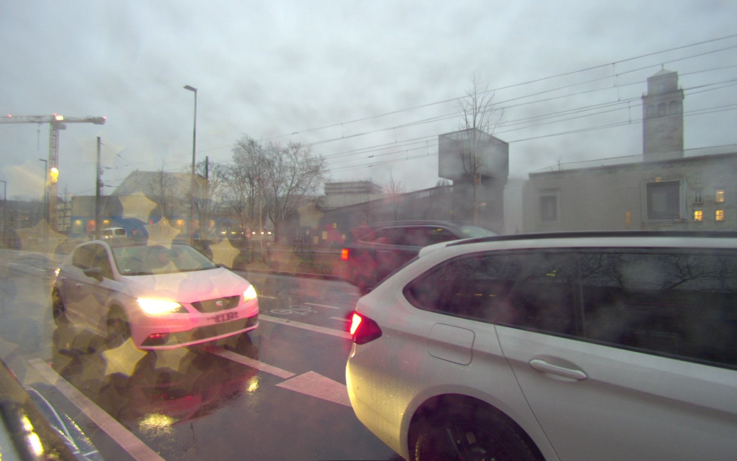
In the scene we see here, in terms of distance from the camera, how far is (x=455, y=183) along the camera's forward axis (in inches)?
1874

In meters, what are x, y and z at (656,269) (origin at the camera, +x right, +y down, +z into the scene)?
(1.25, 0.17, 1.63)

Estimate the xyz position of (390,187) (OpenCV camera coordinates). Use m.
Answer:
(1.89, -2.74, 25.92)

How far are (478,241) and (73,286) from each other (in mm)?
6079

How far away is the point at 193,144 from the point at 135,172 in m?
21.1

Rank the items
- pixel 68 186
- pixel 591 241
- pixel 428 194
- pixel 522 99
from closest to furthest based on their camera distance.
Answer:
pixel 591 241 → pixel 522 99 → pixel 68 186 → pixel 428 194

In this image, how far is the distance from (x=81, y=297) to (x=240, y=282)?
2197mm

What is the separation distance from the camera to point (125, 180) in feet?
123

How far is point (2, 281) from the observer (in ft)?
42.1

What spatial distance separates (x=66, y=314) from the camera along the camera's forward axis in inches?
235

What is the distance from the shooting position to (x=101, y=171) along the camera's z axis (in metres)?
33.2

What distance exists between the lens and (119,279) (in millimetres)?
4864

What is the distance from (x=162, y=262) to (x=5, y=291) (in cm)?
777

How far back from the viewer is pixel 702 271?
5.14 ft

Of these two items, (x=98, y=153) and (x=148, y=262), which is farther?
(x=98, y=153)

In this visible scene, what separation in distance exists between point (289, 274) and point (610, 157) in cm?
1242

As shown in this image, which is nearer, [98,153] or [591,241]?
[591,241]

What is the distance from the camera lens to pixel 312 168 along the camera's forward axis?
77775 mm

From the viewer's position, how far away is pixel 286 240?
215 ft

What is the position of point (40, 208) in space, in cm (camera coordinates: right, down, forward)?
(-3642, -227, 4328)

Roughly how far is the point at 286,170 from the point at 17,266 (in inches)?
2115

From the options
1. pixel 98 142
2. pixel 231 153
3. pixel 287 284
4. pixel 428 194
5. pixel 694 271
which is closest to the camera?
pixel 694 271

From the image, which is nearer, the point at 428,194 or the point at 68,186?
the point at 68,186
